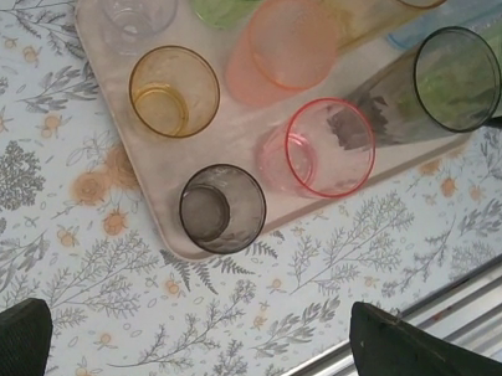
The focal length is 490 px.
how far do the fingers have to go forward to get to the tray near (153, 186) 25.9 cm
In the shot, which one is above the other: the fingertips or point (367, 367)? the fingertips
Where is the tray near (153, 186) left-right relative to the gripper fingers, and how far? 4.3 cm to the left
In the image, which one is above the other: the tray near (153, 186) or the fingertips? the tray near (153, 186)
